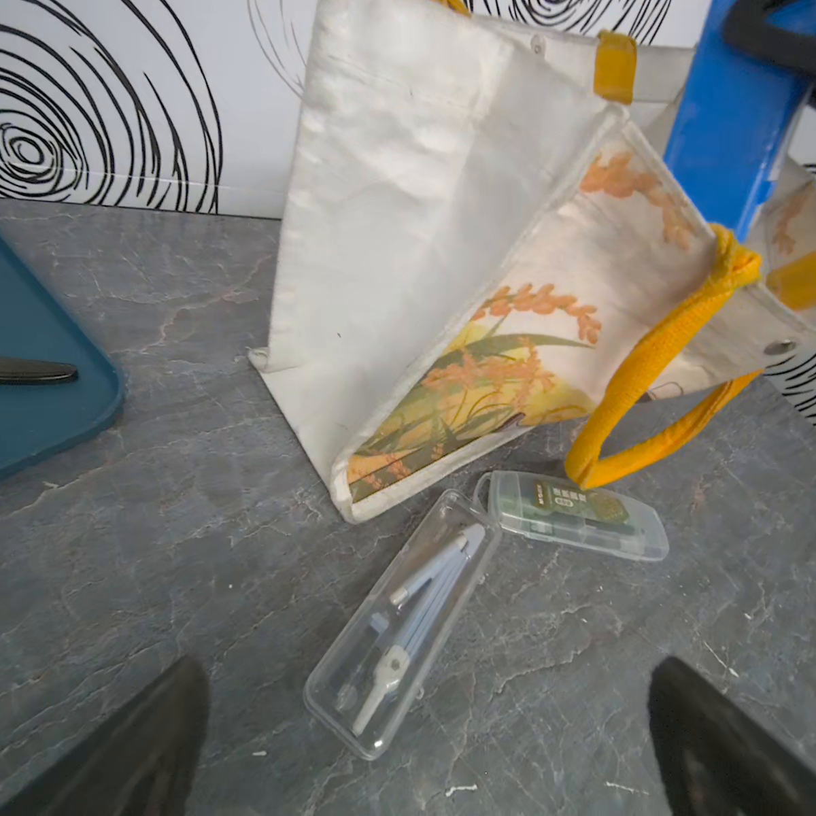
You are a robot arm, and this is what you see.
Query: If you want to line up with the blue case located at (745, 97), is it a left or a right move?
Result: right
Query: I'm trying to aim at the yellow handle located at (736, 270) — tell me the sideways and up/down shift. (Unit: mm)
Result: 119 right, 54 up
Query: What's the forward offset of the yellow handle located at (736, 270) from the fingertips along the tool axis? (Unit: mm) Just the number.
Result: 119
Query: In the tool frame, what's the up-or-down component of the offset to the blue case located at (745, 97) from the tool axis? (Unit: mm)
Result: 115 up
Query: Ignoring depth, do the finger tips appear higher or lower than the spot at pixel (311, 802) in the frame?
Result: higher
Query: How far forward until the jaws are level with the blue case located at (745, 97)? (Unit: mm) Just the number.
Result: 187
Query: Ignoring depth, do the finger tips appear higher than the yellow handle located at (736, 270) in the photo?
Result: no
